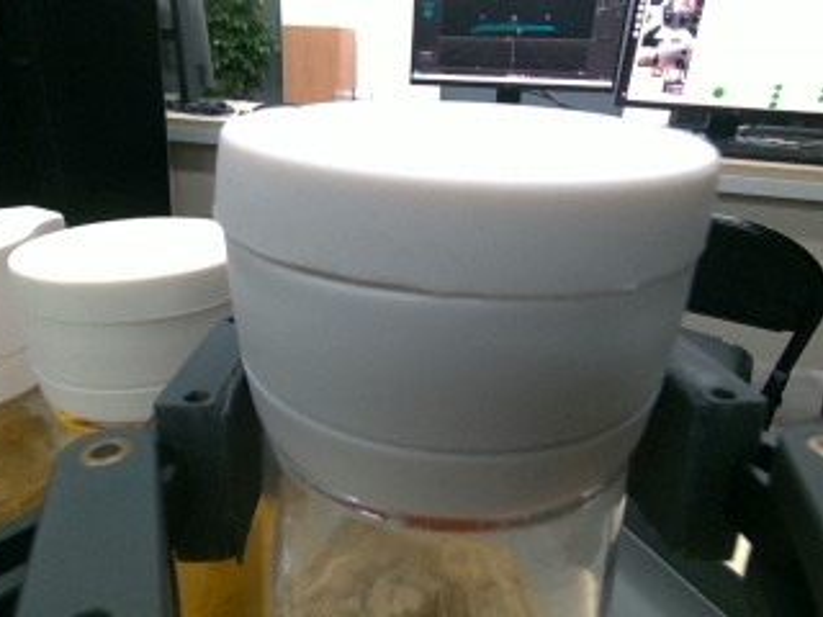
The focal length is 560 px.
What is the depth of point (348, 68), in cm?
369.6
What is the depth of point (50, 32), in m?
1.270
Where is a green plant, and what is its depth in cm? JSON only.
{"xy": [240, 44], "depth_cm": 372.5}
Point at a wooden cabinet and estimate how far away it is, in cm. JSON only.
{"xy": [317, 62], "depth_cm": 371.1}
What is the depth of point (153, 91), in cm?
134.0
